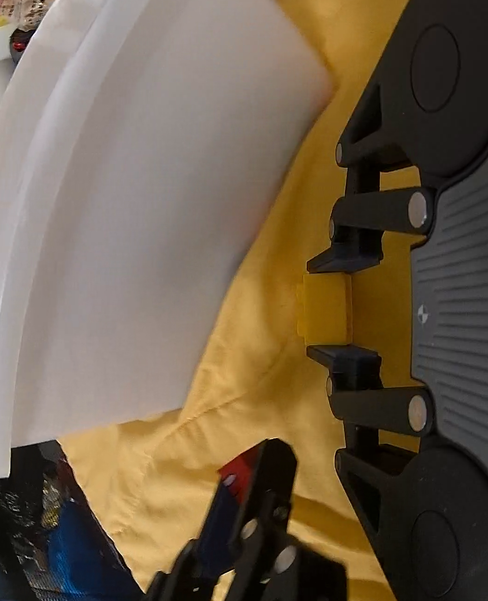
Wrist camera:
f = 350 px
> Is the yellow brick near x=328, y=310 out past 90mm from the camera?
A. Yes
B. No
A.
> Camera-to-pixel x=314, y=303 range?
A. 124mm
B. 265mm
A.
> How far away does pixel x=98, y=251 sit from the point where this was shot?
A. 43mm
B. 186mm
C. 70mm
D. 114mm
D.
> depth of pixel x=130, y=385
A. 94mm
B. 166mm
B.
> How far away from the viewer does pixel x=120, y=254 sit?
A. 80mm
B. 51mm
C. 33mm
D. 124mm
D.
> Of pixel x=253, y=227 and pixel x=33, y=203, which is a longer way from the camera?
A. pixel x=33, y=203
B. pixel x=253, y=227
B.
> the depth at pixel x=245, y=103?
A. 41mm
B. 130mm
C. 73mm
B.
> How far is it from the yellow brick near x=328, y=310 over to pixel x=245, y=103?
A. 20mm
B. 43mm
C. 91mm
C.
